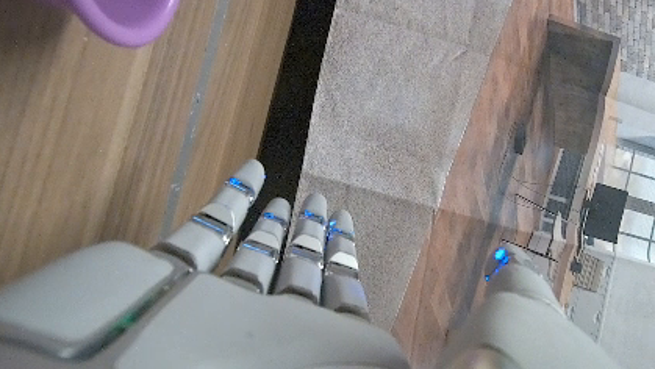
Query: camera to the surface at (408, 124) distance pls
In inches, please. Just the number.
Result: 19
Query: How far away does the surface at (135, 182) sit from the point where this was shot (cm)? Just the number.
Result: 21
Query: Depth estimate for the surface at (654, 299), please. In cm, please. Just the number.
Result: 47
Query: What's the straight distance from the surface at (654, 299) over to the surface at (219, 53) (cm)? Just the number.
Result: 66
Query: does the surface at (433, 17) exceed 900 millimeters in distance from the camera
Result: No
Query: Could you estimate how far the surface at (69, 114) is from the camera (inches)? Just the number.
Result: 6
